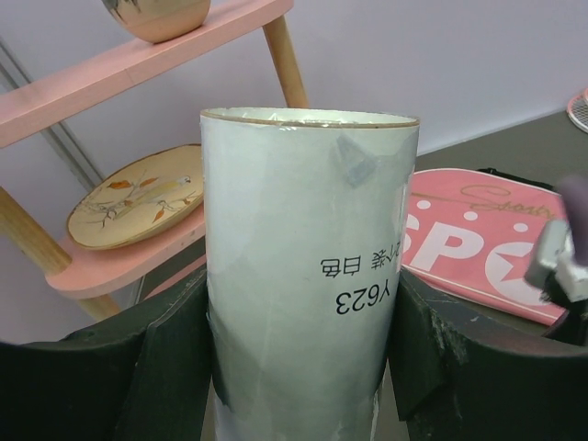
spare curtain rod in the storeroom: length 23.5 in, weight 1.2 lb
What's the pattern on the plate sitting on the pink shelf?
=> painted branches with leaves
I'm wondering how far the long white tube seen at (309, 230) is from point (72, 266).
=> ~40.8 cm
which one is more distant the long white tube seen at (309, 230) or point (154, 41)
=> point (154, 41)
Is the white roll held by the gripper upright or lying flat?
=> It's upright.
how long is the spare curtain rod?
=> 23.5 in
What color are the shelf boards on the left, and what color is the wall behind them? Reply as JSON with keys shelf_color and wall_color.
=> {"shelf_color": "pink", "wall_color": "pale grey"}
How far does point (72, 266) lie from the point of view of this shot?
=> ~39.6 cm
